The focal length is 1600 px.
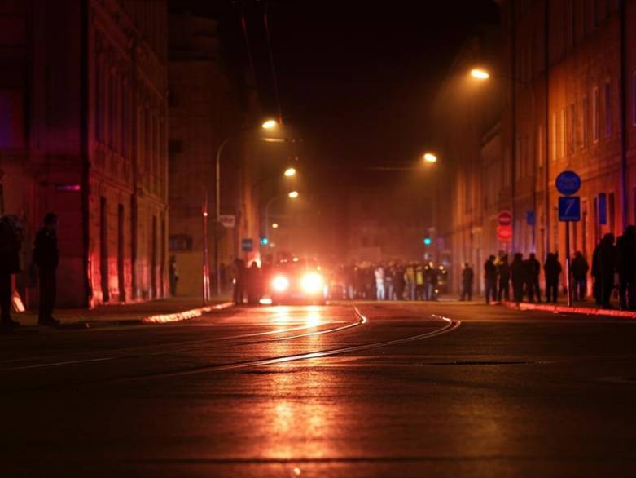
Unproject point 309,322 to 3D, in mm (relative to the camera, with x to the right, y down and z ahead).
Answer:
(-142, 1461, 28023)

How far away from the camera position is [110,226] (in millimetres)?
48862

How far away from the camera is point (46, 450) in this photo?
26.9ft

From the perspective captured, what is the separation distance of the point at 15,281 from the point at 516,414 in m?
32.8

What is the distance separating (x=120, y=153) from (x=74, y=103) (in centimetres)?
935

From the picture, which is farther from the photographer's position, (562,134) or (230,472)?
(562,134)

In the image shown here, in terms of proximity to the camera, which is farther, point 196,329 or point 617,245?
point 617,245

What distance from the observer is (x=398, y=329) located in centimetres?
2448

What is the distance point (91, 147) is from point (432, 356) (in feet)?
94.1

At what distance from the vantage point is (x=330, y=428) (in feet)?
29.8

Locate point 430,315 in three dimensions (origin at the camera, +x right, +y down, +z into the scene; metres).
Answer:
(2.39, 1.62, 34.04)

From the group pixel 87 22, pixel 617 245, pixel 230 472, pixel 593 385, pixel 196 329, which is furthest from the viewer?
pixel 87 22

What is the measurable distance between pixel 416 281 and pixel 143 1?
26634 millimetres

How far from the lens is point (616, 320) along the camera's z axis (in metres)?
26.9

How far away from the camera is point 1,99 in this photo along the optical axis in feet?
136

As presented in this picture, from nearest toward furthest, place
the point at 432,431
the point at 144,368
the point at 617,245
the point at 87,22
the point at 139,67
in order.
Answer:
the point at 432,431 → the point at 144,368 → the point at 617,245 → the point at 87,22 → the point at 139,67

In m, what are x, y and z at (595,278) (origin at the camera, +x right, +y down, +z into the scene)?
(6.69, 0.95, 38.36)

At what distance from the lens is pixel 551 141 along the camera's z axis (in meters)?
66.0

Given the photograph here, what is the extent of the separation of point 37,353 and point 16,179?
982 inches

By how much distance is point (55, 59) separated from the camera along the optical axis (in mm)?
41741

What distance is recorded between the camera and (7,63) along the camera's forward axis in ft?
135

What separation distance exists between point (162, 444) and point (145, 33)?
53.0 meters
